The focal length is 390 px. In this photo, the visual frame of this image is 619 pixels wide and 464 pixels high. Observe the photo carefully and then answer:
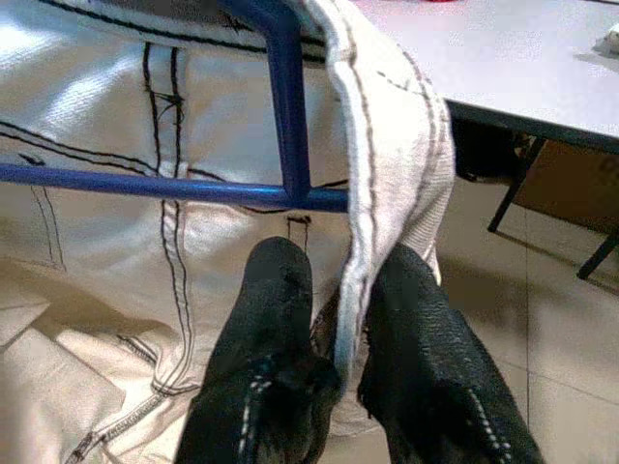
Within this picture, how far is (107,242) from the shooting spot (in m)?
0.165

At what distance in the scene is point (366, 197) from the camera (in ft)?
0.229

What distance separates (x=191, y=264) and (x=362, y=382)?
9.9 centimetres

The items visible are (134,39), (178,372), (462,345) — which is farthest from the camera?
(178,372)

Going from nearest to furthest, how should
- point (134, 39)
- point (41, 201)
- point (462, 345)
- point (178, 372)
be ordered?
point (462, 345)
point (134, 39)
point (41, 201)
point (178, 372)

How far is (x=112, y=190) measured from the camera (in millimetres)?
109

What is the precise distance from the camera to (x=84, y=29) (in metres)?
0.107

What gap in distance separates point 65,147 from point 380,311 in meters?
0.120

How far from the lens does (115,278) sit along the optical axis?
0.180 meters

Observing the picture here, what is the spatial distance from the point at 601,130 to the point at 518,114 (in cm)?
8.7

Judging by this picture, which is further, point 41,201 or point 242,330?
point 41,201

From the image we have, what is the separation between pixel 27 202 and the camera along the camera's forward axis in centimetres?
16.2

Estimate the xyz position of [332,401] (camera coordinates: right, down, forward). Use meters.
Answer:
(0.004, 0.032, 0.068)

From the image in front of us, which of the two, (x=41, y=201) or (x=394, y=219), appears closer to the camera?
(x=394, y=219)

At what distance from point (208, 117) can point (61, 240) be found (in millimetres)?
109

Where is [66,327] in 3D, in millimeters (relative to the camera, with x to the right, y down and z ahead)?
(-149, 64, 236)

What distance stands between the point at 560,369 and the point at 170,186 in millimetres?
1143

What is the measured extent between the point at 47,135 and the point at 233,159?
0.064 meters

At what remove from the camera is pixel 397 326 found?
2.57 inches

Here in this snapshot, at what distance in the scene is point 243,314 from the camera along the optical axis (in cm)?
6.7

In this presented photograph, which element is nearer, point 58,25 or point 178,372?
point 58,25

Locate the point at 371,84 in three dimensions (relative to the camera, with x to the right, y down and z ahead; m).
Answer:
(0.012, -0.027, 0.075)

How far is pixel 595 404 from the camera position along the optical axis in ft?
3.011
